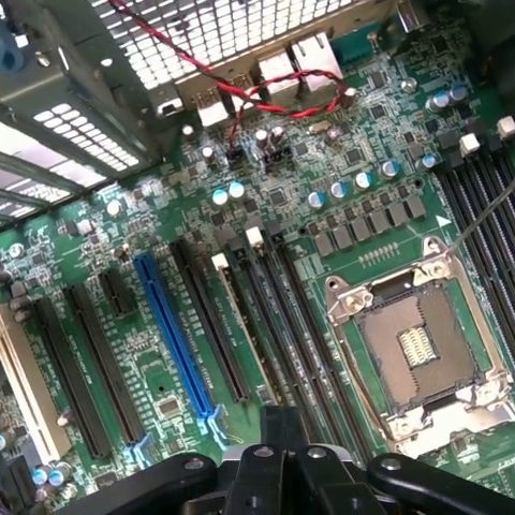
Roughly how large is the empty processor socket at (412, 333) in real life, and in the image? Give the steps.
Real size: about 5.8 cm
Edge pixels: (397, 295), (438, 398)
Size in pixels = sqrt((438 - 397)^2 + (398 - 295)^2) = 111 px
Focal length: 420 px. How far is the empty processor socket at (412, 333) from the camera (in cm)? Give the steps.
Depth = focal length * real size / size in pixels = 420 * 5.8 / 111 = 21.9 cm
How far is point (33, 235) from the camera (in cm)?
23.0
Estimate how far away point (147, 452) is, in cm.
22.1
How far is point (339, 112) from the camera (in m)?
0.225
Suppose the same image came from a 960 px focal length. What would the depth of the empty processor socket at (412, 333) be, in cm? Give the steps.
Depth = focal length * real size / size in pixels = 960 * 5.8 / 111 = 50.2 cm
